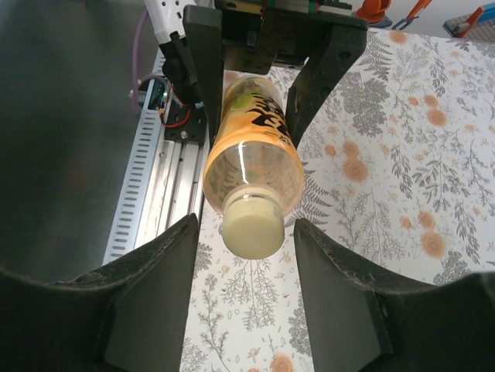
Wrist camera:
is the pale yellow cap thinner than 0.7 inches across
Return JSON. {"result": false}
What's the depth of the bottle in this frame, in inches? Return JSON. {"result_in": 6.4}
